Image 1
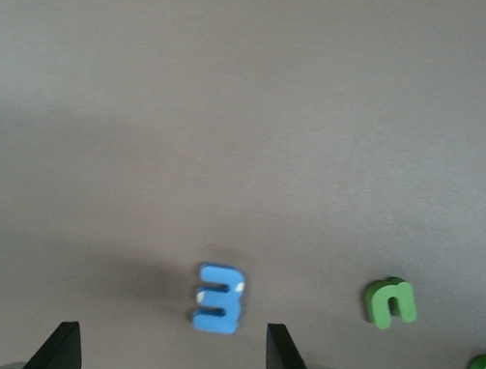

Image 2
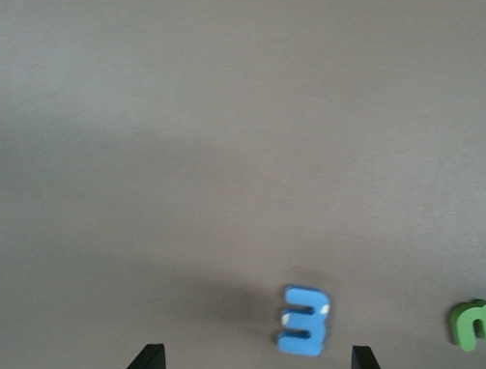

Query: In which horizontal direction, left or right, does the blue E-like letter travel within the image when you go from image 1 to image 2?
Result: Right
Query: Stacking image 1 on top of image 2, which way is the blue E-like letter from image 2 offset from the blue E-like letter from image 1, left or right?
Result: Right
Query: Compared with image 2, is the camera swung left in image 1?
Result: No
